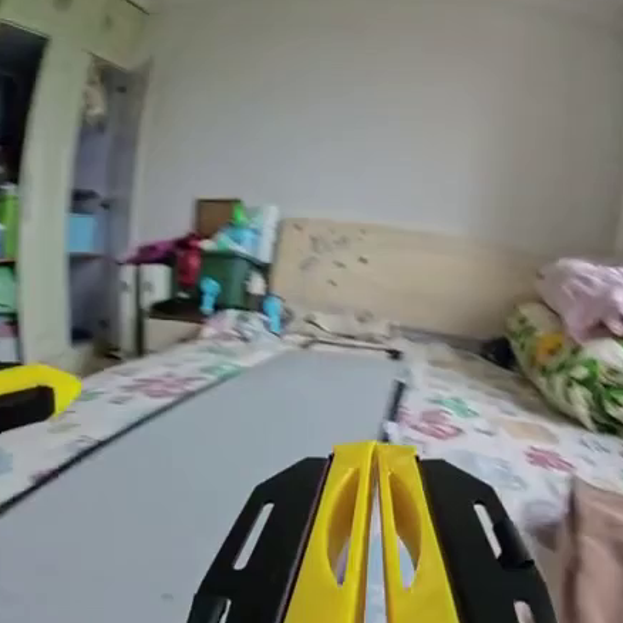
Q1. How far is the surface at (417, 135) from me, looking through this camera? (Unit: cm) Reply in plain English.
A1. Seen from the camera, the surface at (417, 135) lies at a depth of 238.7 centimeters.

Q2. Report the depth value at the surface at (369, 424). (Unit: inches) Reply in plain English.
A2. The estimated depth of the surface at (369, 424) from the camera is 32.9 inches.

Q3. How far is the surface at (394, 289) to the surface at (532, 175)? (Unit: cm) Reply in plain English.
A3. The segment joining the surface at (394, 289) and the surface at (532, 175) has a length of 108.9 centimeters.

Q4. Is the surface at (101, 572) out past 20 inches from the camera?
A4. no

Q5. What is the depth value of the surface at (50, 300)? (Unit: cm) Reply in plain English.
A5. The surface at (50, 300) sits 257.7 centimeters from the camera.

